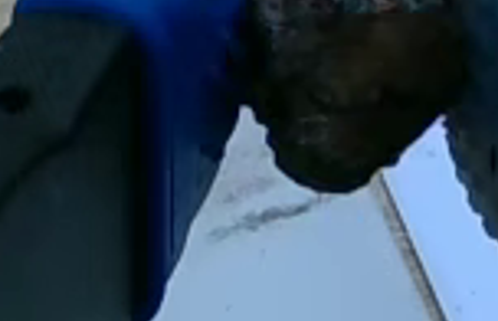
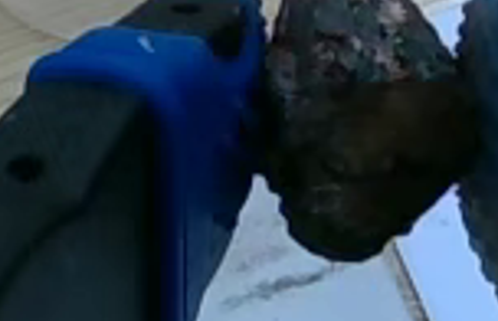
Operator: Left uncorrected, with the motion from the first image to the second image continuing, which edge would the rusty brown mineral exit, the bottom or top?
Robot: Bottom
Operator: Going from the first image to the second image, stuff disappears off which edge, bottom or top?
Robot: Bottom
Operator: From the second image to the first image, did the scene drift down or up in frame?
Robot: Up
